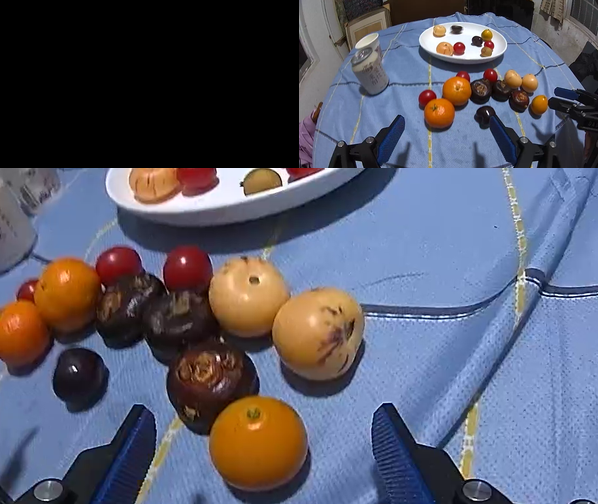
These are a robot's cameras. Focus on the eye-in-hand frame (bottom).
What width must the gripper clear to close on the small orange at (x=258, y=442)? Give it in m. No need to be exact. 0.04 m
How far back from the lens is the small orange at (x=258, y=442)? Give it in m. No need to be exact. 0.13 m
